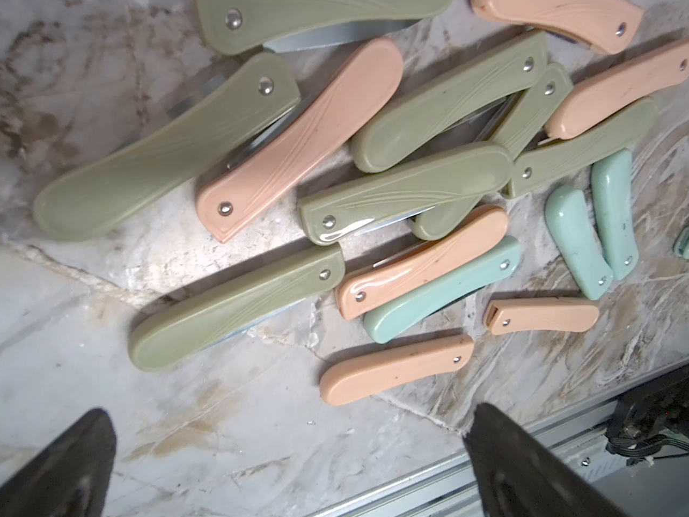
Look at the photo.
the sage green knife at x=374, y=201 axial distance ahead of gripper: 79 mm.
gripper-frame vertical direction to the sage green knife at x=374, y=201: Up.
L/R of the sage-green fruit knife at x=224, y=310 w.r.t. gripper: Left.
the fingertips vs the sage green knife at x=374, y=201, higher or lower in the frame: Lower.
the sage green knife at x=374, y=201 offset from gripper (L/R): 36 mm right.
